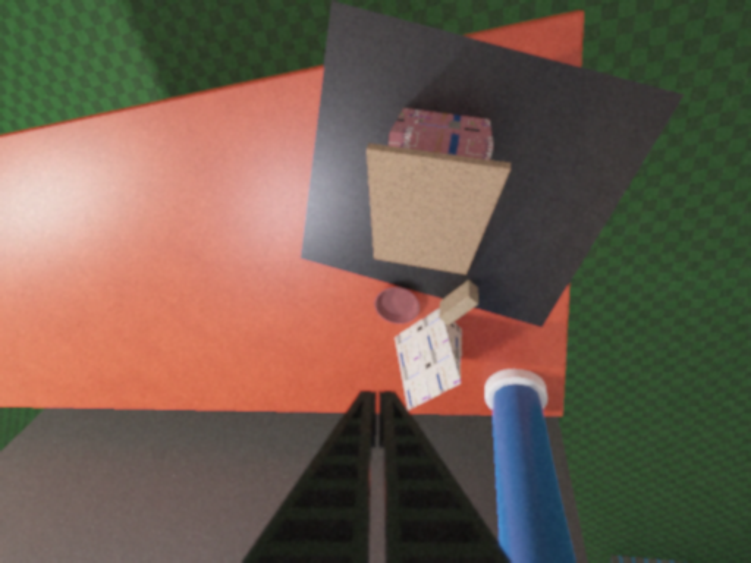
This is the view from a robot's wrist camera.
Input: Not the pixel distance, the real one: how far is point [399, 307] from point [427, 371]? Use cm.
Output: 9.9
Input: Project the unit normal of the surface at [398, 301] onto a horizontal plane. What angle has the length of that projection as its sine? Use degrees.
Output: 0
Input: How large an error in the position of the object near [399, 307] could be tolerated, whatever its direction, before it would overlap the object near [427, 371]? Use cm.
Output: 2.0
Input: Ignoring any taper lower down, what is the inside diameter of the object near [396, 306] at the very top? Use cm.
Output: 5.9
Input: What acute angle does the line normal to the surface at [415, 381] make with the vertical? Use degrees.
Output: 65
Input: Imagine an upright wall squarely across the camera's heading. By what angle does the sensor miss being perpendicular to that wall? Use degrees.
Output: 36
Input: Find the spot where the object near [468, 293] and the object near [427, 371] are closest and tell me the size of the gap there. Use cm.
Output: 1.0
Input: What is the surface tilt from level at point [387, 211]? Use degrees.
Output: 32
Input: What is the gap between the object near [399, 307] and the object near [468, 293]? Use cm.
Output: 2.8
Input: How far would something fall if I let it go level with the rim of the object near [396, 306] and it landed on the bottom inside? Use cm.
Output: 1.0
